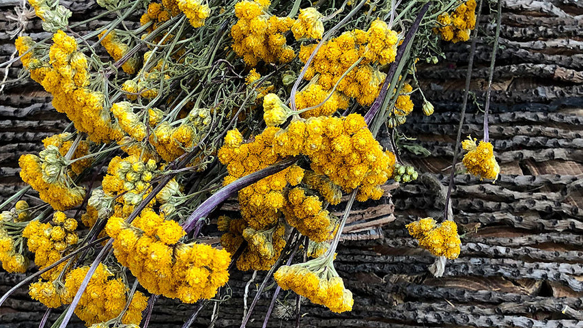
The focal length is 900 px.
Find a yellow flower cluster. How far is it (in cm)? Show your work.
Pixel: (167, 258)
Opposite edges: (106, 225), (222, 285)
Size in pixels = √((222 − 106)² + (285 − 225)²) = 131 px
True size ≈ 3.7 cm
Depth = focal length × true size ÷ size in pixels = 900 × 3.7 ÷ 131 = 25.4 cm
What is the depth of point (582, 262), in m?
0.345
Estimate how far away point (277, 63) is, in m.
0.306
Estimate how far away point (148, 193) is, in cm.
28.3
